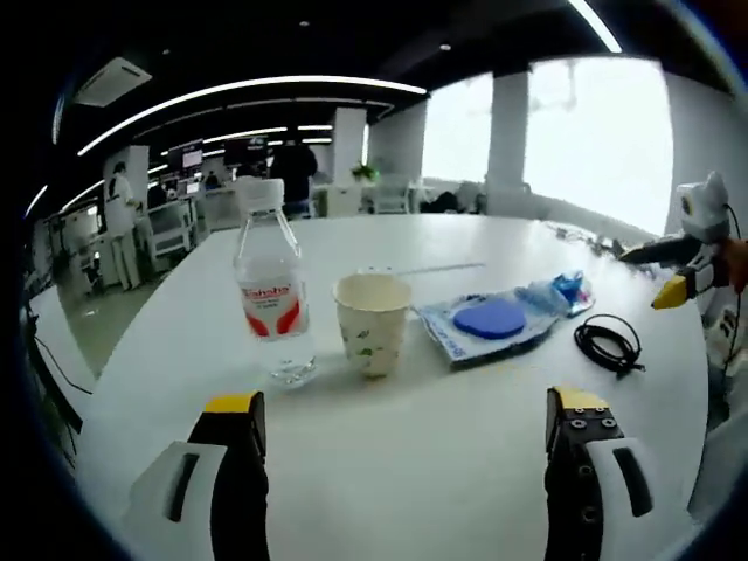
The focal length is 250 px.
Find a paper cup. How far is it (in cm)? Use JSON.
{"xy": [372, 300], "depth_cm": 23.8}
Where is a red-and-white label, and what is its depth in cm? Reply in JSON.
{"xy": [274, 303], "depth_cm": 15.9}
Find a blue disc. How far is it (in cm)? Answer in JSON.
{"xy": [497, 318], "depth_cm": 31.0}
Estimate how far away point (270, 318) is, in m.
0.162
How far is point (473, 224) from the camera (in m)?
0.958
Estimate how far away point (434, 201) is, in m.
2.654
